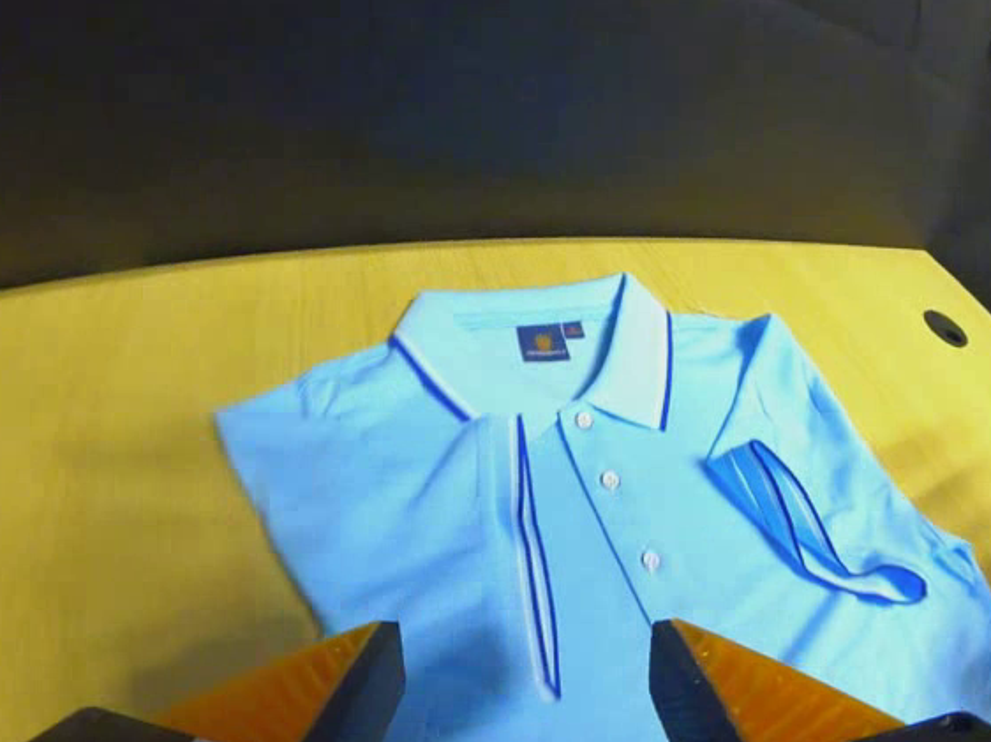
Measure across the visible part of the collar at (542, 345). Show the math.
Real size: about 16.4 cm
Edges: (392, 337), (670, 353)
Size in pixels = sqrt((670 - 392)^2 + (353 - 337)^2) = 278 px
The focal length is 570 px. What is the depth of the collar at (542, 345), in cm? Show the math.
Depth = focal length * real size / size in pixels = 570 * 16.4 / 278 = 33.6 cm
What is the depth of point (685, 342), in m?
0.36
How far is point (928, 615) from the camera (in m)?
0.23
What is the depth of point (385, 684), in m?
0.12
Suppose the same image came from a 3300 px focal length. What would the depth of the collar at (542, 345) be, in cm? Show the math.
Depth = focal length * real size / size in pixels = 3300 * 16.4 / 278 = 194.7 cm
